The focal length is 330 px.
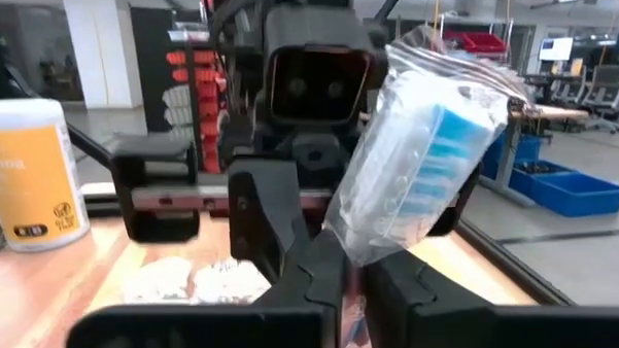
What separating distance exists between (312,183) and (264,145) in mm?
32

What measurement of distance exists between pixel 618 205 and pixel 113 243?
3391 mm

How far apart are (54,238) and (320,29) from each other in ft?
1.790

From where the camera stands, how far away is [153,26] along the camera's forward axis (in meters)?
3.792

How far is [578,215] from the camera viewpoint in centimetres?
250.9

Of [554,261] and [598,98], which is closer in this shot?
[554,261]

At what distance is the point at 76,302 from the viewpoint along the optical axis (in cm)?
39.6

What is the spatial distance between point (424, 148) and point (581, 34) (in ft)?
21.082

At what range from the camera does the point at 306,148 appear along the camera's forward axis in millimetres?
171

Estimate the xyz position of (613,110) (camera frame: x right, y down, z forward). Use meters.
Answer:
(4.526, -0.945, 4.854)

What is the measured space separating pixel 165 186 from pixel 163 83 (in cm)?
418.3

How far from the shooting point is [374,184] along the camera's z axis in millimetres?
77

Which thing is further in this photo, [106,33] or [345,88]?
[106,33]

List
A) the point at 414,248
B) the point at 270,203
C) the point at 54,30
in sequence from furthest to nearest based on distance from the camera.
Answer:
the point at 54,30 → the point at 414,248 → the point at 270,203

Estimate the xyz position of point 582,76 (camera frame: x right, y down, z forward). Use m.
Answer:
(4.015, -1.434, 4.807)

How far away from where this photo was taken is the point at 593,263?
193.4 cm

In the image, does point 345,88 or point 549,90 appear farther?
point 549,90

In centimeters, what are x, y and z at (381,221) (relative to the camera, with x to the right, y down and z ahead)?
(1.7, 1.1, 7.8)

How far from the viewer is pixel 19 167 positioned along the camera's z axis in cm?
45.5

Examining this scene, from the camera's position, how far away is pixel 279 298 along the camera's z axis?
60 millimetres

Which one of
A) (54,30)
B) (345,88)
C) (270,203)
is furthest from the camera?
(54,30)

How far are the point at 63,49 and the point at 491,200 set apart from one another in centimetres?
560.1

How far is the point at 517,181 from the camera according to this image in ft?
9.502
